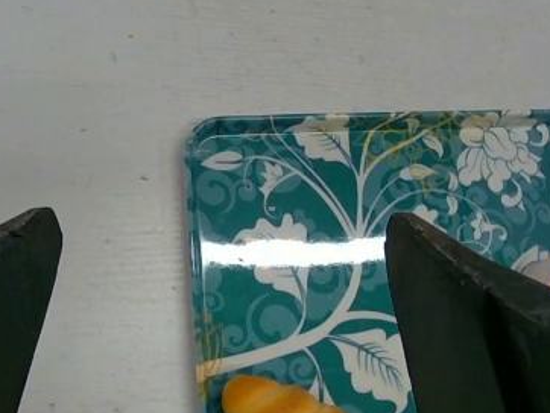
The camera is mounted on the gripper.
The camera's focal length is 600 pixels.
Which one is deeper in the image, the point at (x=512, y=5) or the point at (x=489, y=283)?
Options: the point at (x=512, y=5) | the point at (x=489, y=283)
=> the point at (x=512, y=5)
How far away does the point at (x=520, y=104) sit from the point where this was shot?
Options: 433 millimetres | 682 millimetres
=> 433 millimetres
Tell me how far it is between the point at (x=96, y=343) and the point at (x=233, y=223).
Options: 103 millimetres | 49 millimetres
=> 103 millimetres
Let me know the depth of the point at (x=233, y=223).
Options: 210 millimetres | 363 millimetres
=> 363 millimetres
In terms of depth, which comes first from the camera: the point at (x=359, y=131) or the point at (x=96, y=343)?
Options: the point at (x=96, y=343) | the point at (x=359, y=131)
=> the point at (x=96, y=343)
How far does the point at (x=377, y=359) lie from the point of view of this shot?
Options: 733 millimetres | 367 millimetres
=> 367 millimetres
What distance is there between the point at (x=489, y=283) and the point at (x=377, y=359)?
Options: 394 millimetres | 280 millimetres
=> 280 millimetres
